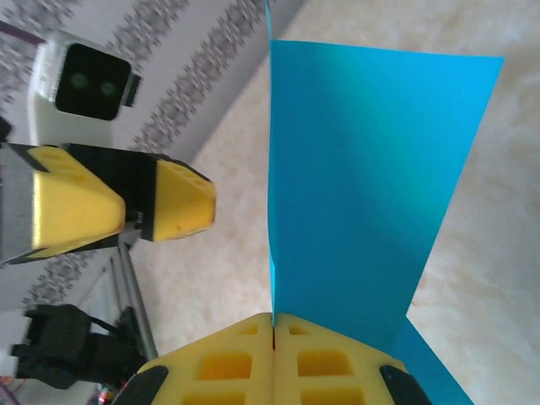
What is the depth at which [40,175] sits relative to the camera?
140 mm

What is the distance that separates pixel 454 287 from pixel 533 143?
127 millimetres

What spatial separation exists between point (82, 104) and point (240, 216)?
0.976 feet

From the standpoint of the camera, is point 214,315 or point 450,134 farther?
point 214,315

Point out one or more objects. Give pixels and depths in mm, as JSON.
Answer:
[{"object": "paper", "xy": [372, 186], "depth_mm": 95}]

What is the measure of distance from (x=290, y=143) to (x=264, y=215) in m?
0.354

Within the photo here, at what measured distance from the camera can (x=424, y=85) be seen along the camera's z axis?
0.085 metres

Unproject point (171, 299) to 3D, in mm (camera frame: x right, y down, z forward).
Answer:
(-148, 141, 498)

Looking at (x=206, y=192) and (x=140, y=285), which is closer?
(x=206, y=192)

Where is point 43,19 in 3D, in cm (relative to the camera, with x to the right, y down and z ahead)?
(-37.5, -30.8, 54.3)

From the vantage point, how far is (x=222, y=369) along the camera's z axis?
2.81 inches

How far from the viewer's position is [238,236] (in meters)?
0.458

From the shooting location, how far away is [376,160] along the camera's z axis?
0.092 meters

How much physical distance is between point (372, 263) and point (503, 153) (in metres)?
0.233

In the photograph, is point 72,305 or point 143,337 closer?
point 72,305

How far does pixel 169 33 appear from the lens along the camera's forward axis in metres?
0.639

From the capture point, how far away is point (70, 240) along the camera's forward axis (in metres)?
0.146

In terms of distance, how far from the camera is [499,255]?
0.769ft
